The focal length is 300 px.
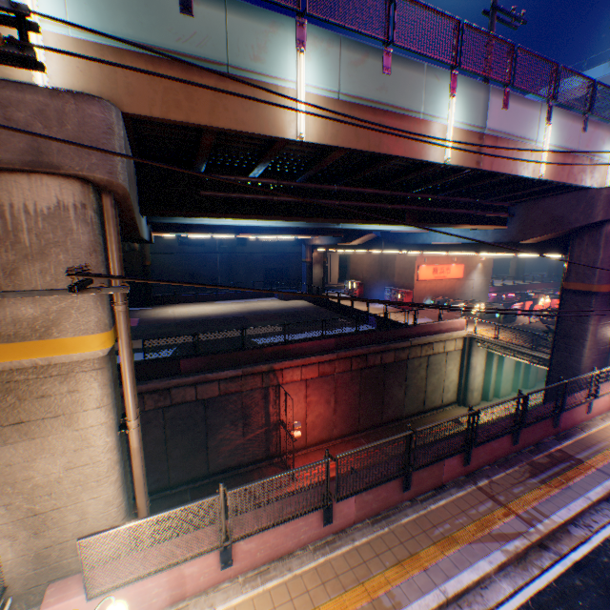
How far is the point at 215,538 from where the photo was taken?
6109 millimetres

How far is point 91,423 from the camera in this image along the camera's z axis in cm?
606

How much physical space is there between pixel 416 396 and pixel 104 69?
79.1 ft

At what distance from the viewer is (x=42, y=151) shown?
4957 millimetres

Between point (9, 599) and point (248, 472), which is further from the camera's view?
point (248, 472)

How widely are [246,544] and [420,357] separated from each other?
1908cm

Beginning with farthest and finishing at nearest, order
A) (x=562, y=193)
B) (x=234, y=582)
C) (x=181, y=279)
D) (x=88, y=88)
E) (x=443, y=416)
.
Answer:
(x=181, y=279), (x=443, y=416), (x=562, y=193), (x=234, y=582), (x=88, y=88)

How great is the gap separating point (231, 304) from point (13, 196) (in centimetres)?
3047

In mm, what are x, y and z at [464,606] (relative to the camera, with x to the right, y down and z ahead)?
(3141, 5934, 6000)

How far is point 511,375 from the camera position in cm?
2659

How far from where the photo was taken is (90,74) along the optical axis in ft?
18.6

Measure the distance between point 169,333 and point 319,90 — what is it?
20.7 metres

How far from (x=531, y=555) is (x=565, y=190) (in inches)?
572

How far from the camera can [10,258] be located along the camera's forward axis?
5.08 m

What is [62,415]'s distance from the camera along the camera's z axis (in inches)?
229

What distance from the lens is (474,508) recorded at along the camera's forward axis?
8023 mm

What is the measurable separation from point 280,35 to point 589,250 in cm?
1561

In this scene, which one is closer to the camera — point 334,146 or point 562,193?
point 334,146

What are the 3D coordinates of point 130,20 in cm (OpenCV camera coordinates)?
(-330, -537, 576)

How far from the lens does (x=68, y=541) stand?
6250 millimetres

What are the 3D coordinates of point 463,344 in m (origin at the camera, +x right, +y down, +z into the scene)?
(12.59, 3.14, 24.19)

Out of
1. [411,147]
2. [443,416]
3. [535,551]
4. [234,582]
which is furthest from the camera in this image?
[443,416]

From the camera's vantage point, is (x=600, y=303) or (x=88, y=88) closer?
(x=88, y=88)
